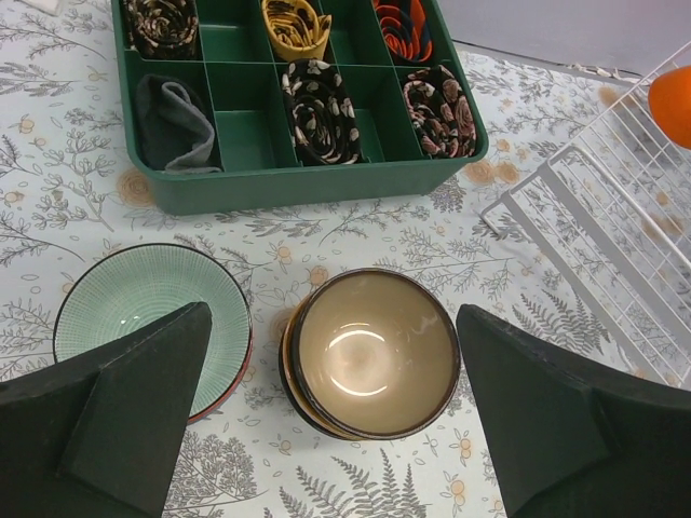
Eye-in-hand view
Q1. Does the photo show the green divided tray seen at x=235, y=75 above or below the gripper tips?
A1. above

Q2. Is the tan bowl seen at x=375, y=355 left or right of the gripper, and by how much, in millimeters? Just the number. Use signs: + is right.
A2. 30

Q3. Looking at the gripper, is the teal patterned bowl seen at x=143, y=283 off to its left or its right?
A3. left

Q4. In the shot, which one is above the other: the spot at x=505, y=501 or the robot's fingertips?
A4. the robot's fingertips

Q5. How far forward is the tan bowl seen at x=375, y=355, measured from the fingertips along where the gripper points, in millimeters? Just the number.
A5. 70

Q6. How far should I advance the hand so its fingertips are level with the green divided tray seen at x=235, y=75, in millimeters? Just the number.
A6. 282

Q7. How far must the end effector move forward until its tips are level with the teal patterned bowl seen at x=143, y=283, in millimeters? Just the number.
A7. 89

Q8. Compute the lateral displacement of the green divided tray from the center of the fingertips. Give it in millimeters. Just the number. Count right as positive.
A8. -90

